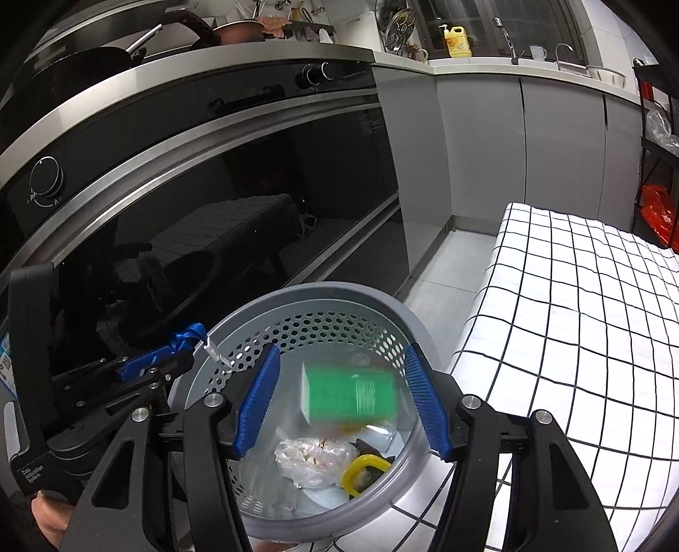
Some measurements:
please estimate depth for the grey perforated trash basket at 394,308 ~23.5 centimetres
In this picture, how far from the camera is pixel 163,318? ~28.9 centimetres
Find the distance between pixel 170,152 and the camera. ~23.7 centimetres
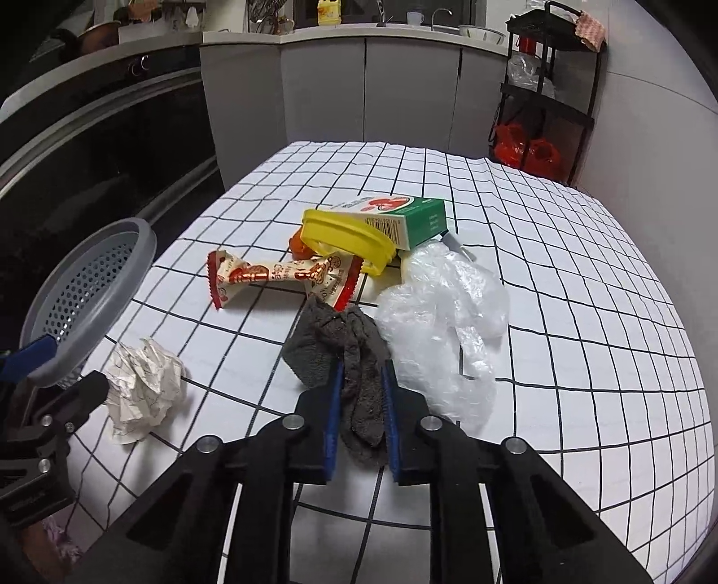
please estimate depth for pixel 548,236 ~27.9 centimetres
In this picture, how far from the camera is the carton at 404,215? ~17.5 centimetres
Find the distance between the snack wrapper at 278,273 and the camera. ~17.6 centimetres
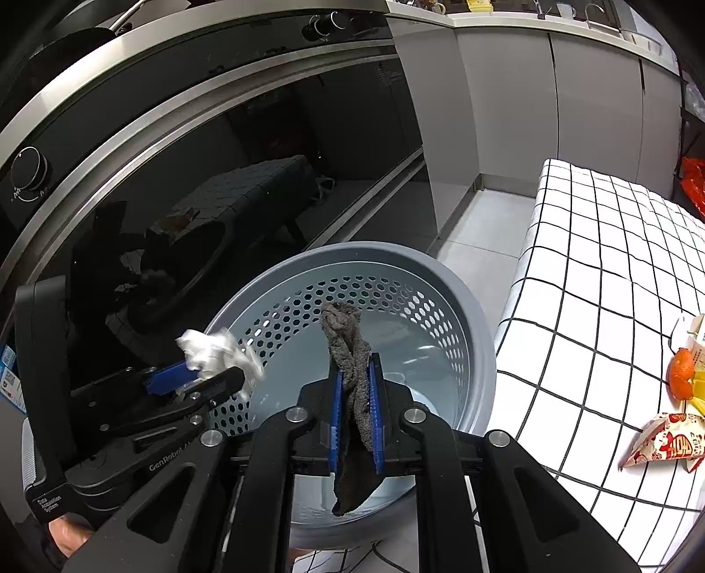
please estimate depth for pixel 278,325 ~31.3 centimetres
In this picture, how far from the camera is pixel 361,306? ~31.6 centimetres
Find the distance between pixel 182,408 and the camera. ~11.5 centimetres
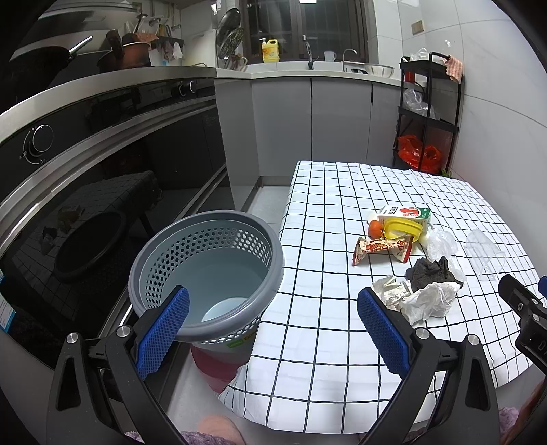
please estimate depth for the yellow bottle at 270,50 ~126.4 centimetres
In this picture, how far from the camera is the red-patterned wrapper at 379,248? ~28.9 centimetres
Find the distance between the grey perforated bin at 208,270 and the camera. ~47.0 centimetres
